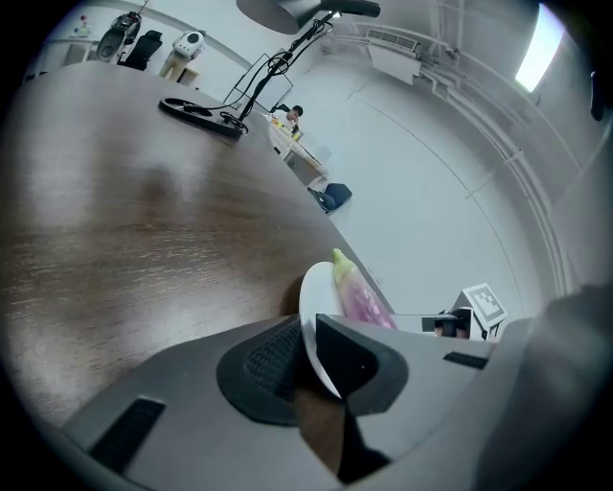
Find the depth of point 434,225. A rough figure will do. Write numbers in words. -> one hundred fifty-four centimetres
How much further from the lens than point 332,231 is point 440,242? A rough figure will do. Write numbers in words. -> one hundred seventeen centimetres
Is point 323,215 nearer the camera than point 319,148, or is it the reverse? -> point 323,215
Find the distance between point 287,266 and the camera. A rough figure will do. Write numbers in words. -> sixteen centimetres
